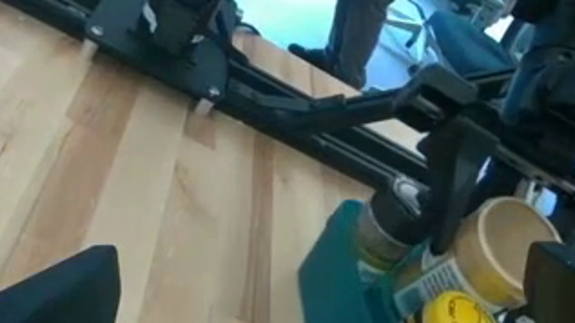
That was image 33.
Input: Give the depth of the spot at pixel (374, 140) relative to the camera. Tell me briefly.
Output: Estimated at 61.7 centimeters.
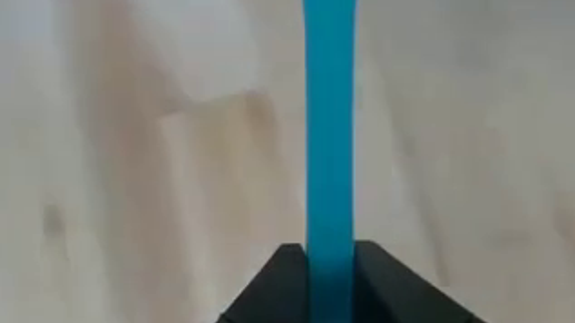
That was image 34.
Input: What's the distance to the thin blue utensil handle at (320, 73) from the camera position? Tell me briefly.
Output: That's 10.4 centimeters.
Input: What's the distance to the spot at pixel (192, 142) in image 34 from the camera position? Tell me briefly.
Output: I'd estimate 23.4 centimeters.
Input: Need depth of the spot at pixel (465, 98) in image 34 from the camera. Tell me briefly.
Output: Its depth is about 21.2 centimeters.
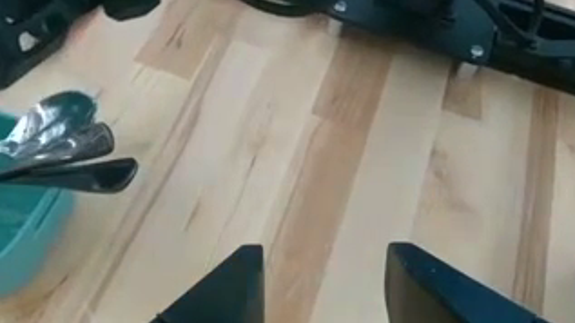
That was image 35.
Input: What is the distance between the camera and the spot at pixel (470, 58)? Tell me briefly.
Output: Estimated at 43.2 centimeters.
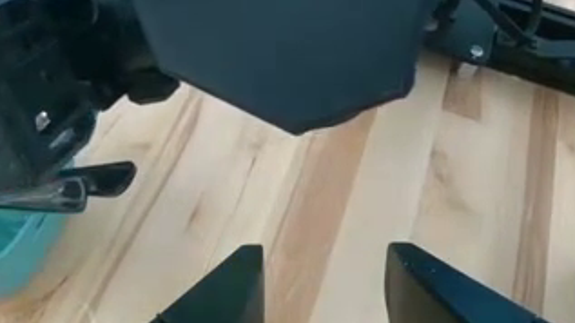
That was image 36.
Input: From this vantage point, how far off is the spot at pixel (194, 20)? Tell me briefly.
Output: Roughly 11.7 centimeters from the viewpoint.
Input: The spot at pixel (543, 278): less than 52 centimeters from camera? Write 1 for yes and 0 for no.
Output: 1
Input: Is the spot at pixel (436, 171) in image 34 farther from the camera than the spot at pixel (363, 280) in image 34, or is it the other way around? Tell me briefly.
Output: The spot at pixel (436, 171) in image 34 is farther.
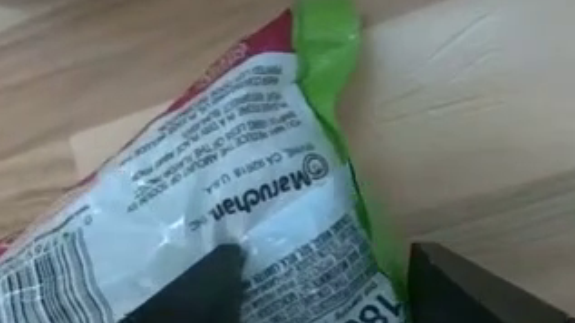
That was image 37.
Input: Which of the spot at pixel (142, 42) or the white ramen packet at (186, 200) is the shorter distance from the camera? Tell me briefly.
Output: The nearer one is the white ramen packet at (186, 200).
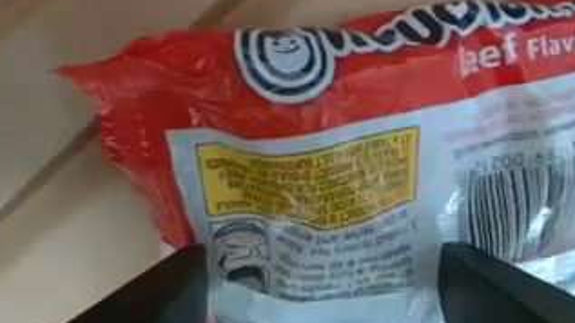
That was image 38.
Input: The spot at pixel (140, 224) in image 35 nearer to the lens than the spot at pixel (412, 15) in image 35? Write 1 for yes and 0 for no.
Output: 1
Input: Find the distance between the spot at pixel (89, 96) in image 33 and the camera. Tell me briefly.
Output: About 44.8 centimeters from the camera.
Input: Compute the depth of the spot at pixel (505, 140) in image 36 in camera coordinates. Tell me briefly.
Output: Depth: 42.3 centimeters.
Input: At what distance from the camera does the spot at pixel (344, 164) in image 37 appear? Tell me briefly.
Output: Roughly 10.8 centimeters.
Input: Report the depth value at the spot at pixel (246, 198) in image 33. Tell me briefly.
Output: Roughly 46.8 centimeters from the viewpoint.
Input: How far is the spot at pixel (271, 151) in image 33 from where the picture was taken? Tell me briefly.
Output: 53.8 centimeters.
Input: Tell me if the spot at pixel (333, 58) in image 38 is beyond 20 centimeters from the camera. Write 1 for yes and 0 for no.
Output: 0
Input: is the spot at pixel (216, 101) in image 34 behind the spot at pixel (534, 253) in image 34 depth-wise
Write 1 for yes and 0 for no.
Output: 1
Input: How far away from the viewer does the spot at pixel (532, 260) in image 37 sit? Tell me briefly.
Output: Around 13.0 centimeters.
